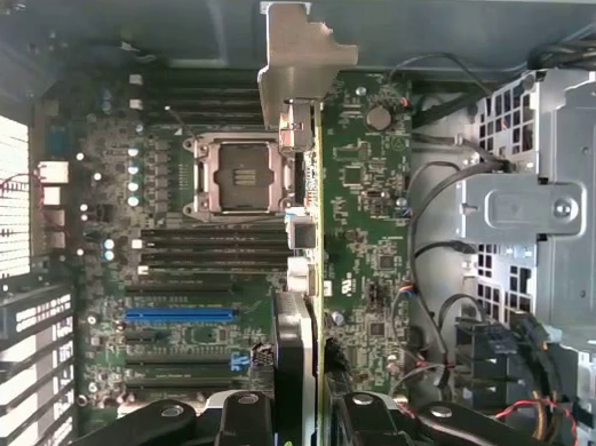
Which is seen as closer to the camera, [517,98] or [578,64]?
[578,64]

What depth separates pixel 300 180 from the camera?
39.0 centimetres

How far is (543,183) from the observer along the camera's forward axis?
0.33 meters

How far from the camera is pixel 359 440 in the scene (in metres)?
0.09

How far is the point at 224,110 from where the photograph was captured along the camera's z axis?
37.8 centimetres

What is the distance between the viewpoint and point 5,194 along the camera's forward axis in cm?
30.0

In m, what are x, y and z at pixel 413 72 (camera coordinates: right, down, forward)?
(0.097, -0.127, 0.386)

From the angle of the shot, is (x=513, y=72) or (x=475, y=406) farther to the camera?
(x=513, y=72)

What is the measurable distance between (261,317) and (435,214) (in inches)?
7.00

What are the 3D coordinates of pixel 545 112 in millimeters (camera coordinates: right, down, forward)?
(172, -77, 321)

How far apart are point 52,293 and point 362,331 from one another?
25.2 centimetres

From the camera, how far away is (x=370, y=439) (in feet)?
0.29

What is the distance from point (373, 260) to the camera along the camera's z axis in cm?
39.1

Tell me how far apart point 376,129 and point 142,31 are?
0.650ft

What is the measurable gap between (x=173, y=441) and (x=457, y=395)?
0.31 metres

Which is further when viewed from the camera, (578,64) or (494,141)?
(494,141)

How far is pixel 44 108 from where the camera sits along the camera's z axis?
0.34m

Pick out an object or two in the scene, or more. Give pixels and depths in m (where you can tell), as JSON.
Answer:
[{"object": "motherboard", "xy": [370, 202], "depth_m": 0.390}, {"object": "CPU socket", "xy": [238, 173], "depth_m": 0.378}, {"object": "gpu", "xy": [308, 238]}, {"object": "silver end bracket", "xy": [299, 53], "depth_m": 0.132}]
